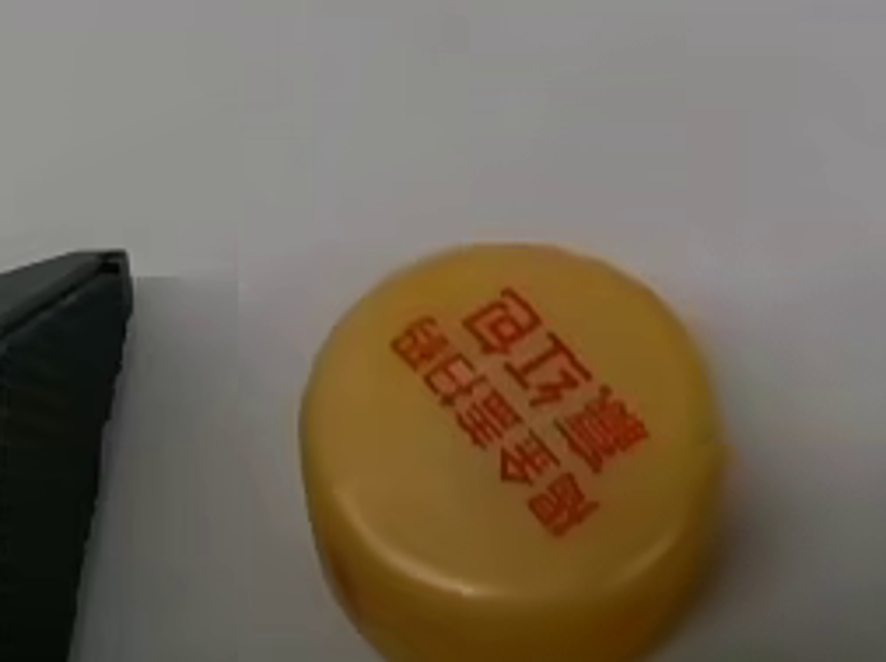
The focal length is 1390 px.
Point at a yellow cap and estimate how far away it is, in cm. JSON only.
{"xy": [513, 453], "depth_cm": 8.5}
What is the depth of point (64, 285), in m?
0.09
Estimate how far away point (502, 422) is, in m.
0.09
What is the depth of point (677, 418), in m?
0.09
